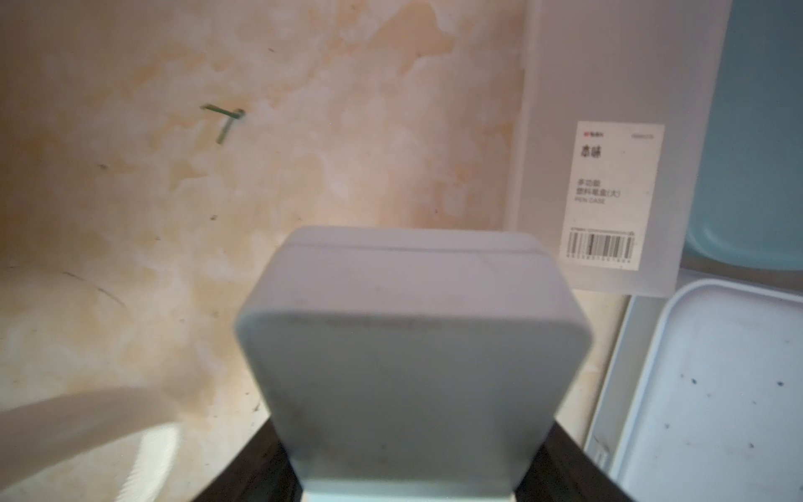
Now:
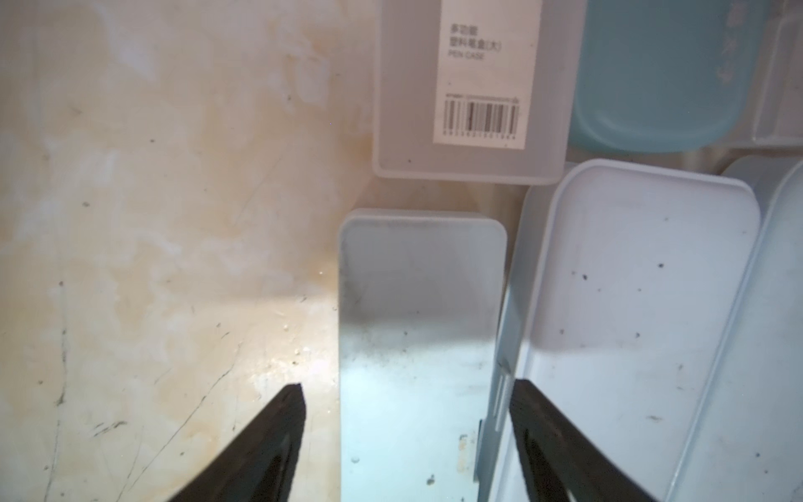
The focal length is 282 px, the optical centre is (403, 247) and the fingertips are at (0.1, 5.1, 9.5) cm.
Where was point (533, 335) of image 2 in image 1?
[637, 423]
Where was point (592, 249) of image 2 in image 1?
[703, 357]
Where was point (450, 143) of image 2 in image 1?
[572, 263]
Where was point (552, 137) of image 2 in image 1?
[665, 262]
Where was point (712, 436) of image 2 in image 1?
out of view
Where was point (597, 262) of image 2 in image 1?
[709, 369]
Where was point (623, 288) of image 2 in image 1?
[736, 396]
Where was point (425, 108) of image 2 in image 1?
[553, 236]
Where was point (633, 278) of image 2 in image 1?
[747, 390]
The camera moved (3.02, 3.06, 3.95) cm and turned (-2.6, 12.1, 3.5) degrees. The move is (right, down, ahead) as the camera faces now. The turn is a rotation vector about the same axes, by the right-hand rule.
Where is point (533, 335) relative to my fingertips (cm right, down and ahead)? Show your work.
In image 1: (637, 423)
Lens distortion: small, but non-square pixels can throw off triangulation
Depth by eye: about 11.0 cm
Right of the camera: about 5.1 cm
Down from the camera: about 3.2 cm
Offset = (right, down, depth) - fingertips = (5.1, 3.2, 11.0) - (0.1, 5.1, 9.5) = (5.0, -1.9, 1.5) cm
Would closing now pinch that exact spot? no
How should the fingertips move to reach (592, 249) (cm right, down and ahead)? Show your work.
In image 1: (703, 357)
Lens distortion: small, but non-square pixels can throw off triangulation
Depth by eye: about 10.4 cm
Right of the camera = (x - centre x) * depth / focal length = (592 - 403) * 10.4 / 282 = 7.0 cm
Down from the camera = (y - centre y) * depth / focal length = (249 - 247) * 10.4 / 282 = 0.1 cm
Offset = (right, down, depth) - fingertips = (7.0, 0.1, 10.4) - (0.1, 5.1, 9.5) = (6.9, -5.0, 0.9) cm
Would closing now pinch that exact spot? no
